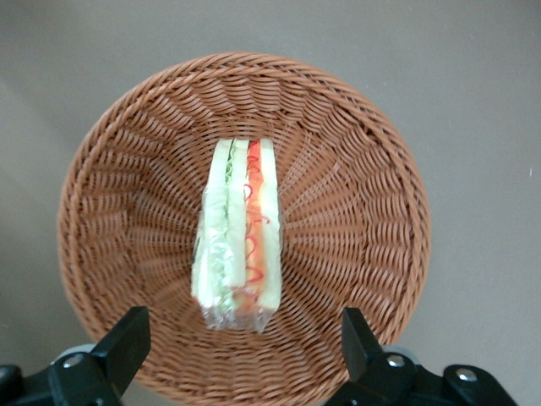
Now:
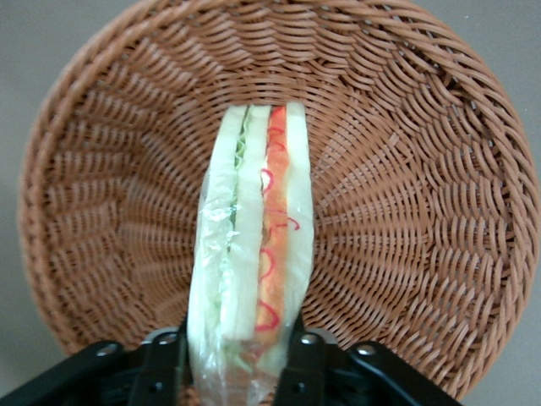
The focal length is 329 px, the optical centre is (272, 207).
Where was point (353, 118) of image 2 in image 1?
[307, 151]
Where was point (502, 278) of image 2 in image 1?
[408, 264]
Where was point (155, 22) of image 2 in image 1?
[170, 85]
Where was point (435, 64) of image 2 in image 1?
[358, 119]
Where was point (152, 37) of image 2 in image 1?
[166, 94]
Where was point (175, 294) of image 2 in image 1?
[171, 283]
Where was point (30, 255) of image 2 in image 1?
[64, 248]
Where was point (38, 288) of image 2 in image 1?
[69, 275]
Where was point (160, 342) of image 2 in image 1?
on the gripper
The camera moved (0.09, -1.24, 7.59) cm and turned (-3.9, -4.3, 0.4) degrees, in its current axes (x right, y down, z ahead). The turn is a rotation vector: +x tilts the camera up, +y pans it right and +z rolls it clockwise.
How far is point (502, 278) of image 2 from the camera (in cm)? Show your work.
Same point in image 1: (408, 264)
Lens distortion: small
Without the rotation = (408, 264) rotated by (3.9, 4.3, -0.4) degrees = (437, 242)
Parallax in x = 437 - 502 = -65 px
Pixels from centre = 437 - 272 = 165 px
Depth = (focal length × move right - pixels from centre × move ahead) / parallax = (329 × 0.09 - 165 × 7.59) / (-65) = (29.61 - 1252.35) / (-65) = -1222.74 / (-65) = 18.8 cm
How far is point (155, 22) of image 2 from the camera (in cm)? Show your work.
Same point in image 1: (170, 85)
Lens distortion: small
Without the rotation = (170, 85) rotated by (3.9, 4.3, -0.4) degrees = (193, 62)
Parallax in y = 62 - 22 = 40 px
Pixels from centre = 62 - 207 = -145 px
Depth = (focal length × move down - pixels from centre × move ahead) / parallax = (329 × (-1.24) - (-145) × 7.59) / 40 = (-407.96 - (-1100.55)) / 40 = 692.59 / 40 = 17.3 cm
